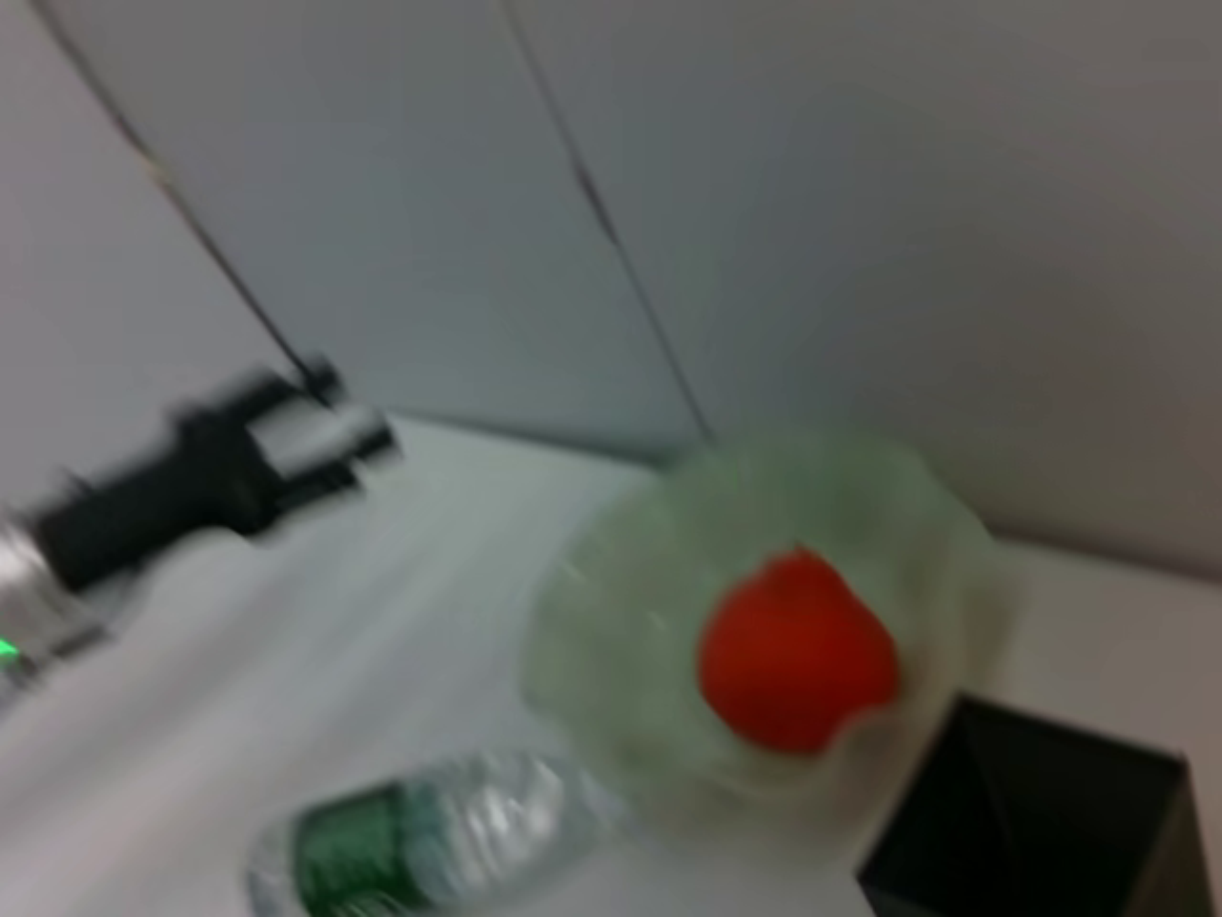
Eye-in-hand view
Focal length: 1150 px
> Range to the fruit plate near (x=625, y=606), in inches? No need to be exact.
About 24 in
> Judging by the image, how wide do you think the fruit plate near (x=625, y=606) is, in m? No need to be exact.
About 0.21 m
